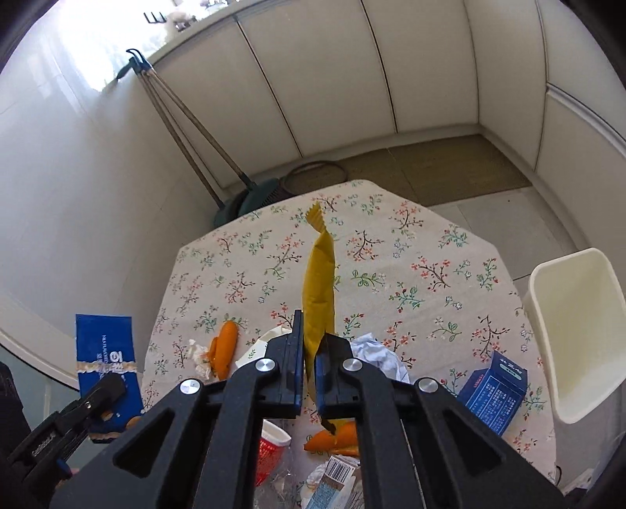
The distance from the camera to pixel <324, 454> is 201 millimeters.
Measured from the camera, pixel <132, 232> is 542 millimeters away.
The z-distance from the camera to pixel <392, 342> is 256 millimeters.
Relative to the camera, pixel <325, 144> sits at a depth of 896 millimeters.
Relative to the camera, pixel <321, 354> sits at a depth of 85 millimeters.
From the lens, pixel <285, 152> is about 920 millimeters away.
